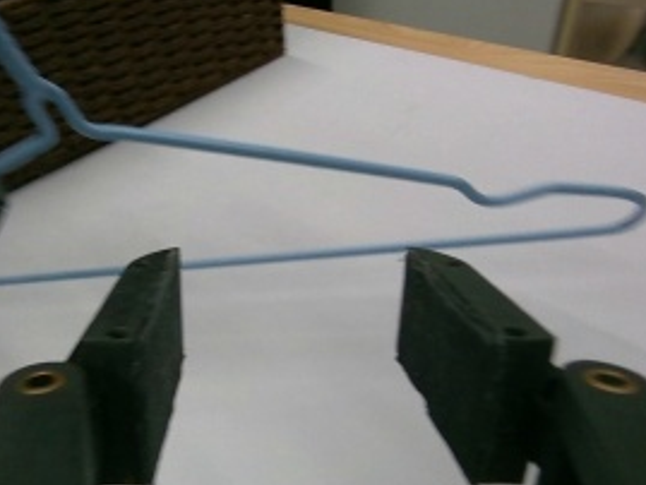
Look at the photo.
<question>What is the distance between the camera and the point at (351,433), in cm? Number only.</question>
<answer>21.6</answer>
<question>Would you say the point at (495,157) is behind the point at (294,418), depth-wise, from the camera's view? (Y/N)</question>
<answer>Y</answer>
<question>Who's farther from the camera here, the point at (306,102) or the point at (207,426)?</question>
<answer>point at (306,102)</answer>
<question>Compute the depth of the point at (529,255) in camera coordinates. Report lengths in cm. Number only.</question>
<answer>29.1</answer>
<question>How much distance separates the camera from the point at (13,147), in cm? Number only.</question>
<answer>35.3</answer>
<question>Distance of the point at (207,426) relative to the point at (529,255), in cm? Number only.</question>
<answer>18.7</answer>
